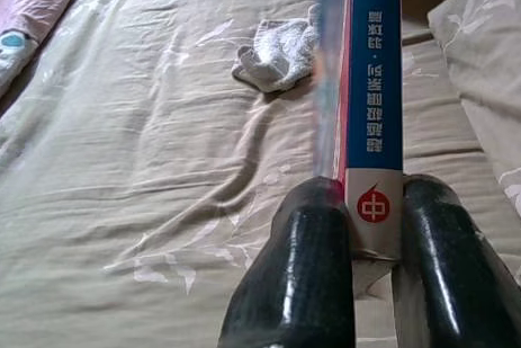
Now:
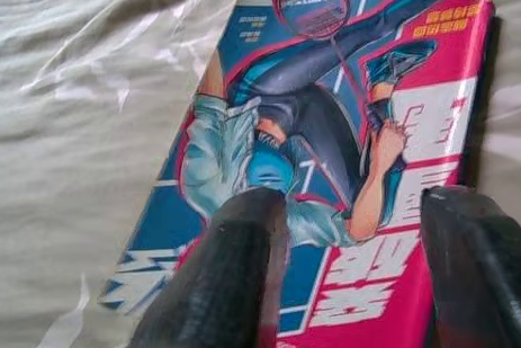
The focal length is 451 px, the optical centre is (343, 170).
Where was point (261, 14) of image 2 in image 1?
hidden
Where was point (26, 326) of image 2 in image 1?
out of view
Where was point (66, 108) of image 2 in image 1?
[143, 288]
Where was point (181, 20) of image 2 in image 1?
[237, 227]
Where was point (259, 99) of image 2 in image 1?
hidden
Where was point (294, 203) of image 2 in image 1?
out of view
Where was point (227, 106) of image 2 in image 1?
hidden
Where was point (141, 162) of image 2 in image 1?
[203, 338]
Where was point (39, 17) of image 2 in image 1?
[123, 212]
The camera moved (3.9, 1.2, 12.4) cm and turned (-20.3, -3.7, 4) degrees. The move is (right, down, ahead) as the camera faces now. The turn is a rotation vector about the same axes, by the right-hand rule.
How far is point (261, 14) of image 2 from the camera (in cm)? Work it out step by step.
Match in image 1: hidden, so can't triangulate
Estimated depth ≈ 27.8 cm
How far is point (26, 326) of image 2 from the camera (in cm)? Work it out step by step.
Match in image 1: out of view, so can't triangulate
Estimated depth ≈ 24.8 cm
